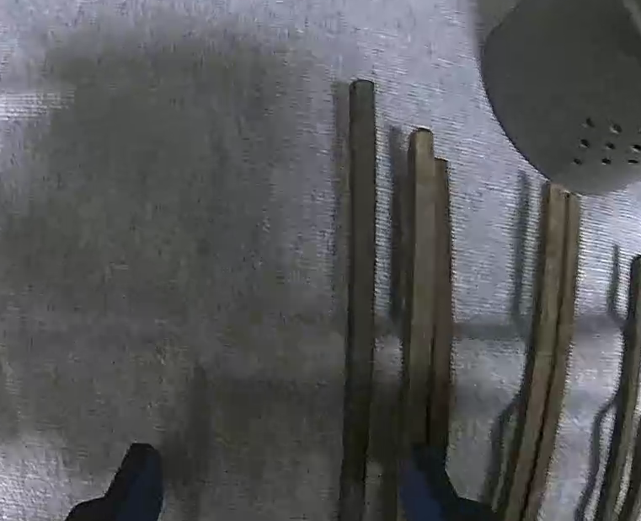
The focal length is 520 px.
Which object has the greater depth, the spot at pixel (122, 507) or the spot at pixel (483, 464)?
the spot at pixel (483, 464)
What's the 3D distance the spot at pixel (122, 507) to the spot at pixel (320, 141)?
4.1 in
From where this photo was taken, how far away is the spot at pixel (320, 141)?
5.6 in
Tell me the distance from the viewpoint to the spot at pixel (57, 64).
5.0 in
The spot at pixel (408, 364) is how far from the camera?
5.3 in
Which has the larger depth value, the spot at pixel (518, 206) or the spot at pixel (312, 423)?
the spot at pixel (518, 206)
